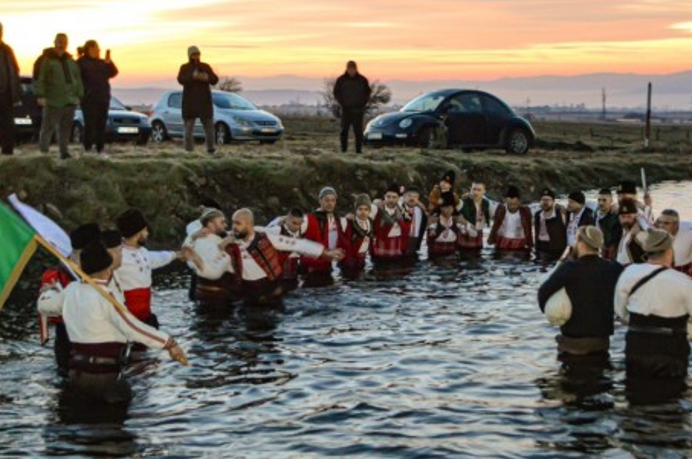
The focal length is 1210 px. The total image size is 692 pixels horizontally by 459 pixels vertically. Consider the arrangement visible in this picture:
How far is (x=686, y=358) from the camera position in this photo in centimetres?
1325

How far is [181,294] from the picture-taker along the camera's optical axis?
63.8ft

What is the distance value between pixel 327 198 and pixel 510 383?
7418 millimetres

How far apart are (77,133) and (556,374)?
21.9 m

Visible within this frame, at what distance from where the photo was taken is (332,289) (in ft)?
65.1

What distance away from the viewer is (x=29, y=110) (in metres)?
32.0

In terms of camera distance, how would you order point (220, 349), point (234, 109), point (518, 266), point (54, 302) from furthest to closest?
point (234, 109) → point (518, 266) → point (220, 349) → point (54, 302)

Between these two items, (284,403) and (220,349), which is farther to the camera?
(220,349)

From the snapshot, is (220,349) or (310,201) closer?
(220,349)

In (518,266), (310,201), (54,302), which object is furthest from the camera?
(310,201)

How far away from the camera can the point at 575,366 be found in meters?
14.2

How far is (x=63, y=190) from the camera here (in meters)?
23.8

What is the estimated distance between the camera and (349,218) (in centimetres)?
2160

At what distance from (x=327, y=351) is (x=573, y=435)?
4.41 meters

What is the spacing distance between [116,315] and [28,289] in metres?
8.53

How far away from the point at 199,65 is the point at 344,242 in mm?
7865

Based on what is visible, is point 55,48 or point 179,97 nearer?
point 55,48

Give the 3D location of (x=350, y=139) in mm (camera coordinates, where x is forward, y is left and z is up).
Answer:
(43848, -164, 3224)

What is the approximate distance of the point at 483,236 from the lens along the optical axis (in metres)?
26.4

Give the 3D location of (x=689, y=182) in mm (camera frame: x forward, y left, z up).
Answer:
(43558, -12228, 1657)

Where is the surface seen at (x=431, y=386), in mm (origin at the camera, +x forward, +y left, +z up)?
(13661, -960, -1759)

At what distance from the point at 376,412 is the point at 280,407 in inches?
40.3

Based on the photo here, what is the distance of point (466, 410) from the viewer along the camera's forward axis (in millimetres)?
12660
